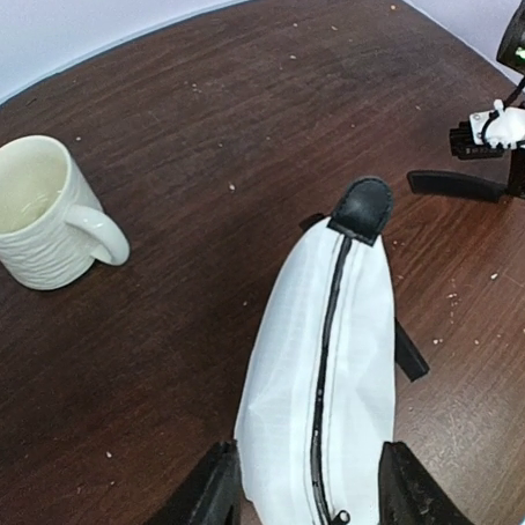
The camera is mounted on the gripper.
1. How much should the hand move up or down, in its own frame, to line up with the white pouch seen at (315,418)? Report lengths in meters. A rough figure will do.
down 0.07 m
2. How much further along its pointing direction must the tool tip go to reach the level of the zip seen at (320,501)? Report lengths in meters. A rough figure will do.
0.05 m
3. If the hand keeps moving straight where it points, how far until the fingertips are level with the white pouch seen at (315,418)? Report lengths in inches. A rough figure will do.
3 in
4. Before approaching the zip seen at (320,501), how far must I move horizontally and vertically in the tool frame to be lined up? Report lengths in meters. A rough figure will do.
right 0.01 m, then down 0.10 m
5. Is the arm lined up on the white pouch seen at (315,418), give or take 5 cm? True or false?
false
